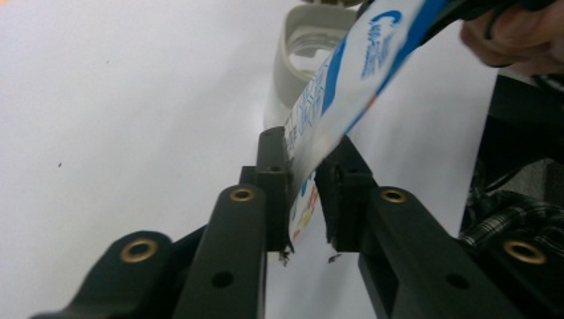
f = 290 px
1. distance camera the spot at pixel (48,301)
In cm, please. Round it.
19
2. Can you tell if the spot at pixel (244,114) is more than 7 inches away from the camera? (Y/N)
Y
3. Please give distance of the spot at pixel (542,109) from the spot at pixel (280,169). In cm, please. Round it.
47
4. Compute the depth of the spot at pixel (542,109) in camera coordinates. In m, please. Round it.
0.39
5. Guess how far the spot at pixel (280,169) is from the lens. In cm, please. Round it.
9
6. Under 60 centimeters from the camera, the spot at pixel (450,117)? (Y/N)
Y
